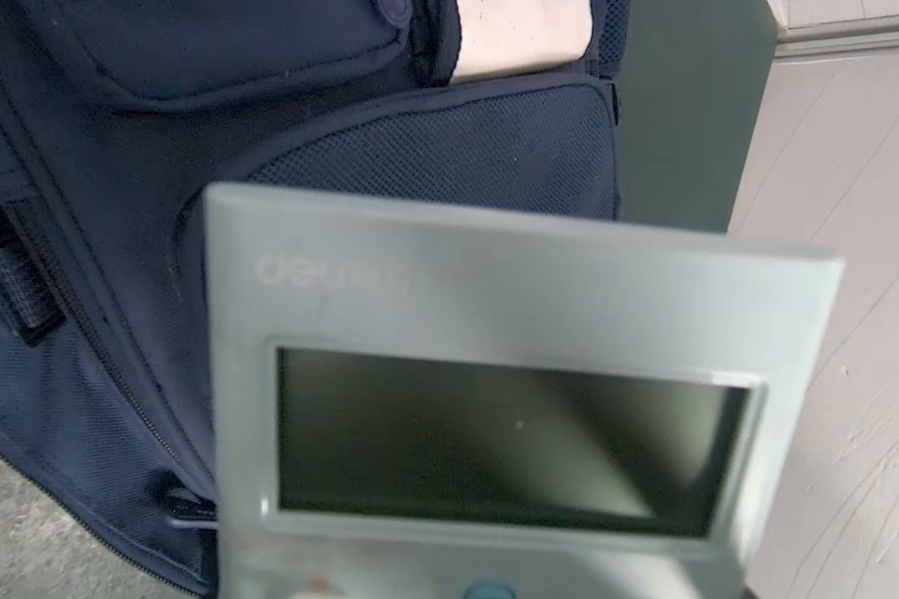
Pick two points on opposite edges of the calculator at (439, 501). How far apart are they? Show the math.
Physical span ≈ 7.2 cm
Edges: (218, 501), (771, 501)
Span in pixels = 771 - 218 = 553 px
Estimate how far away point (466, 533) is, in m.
0.071
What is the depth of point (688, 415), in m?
0.068
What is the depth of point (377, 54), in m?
0.186
